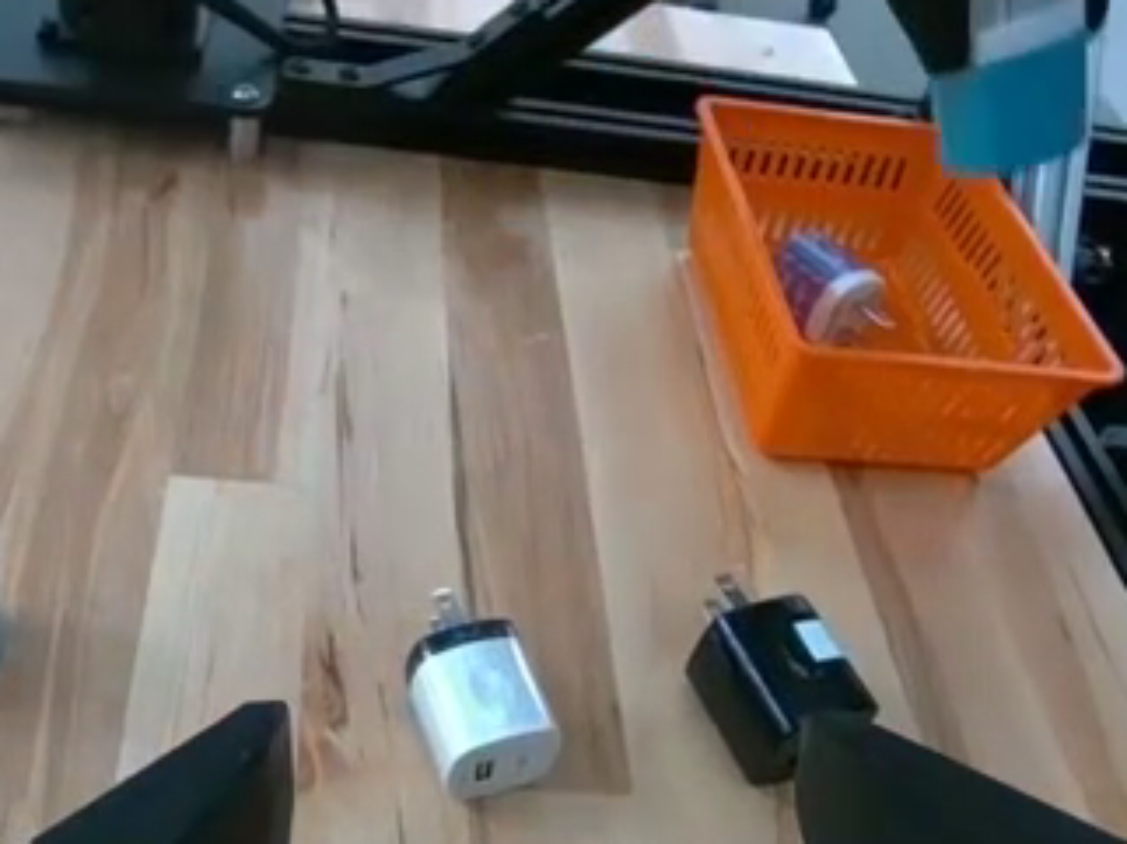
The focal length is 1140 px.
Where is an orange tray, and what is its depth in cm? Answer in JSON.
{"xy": [897, 274], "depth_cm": 46.7}
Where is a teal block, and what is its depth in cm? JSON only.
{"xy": [1013, 82], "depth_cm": 26.5}
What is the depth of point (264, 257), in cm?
42.1
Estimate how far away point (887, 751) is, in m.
0.094
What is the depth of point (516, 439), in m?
0.377
